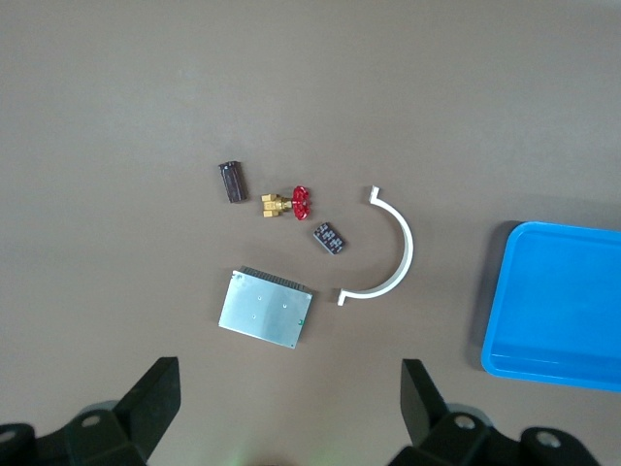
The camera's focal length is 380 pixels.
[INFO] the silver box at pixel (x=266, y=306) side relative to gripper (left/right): Left.
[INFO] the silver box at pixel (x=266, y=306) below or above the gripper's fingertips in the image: Above.
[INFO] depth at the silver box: 60 cm.
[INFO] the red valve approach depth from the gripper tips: 41 cm.
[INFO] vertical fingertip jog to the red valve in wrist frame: Up 8 cm.
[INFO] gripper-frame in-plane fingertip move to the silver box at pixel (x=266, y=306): Left 7 cm and down 9 cm.
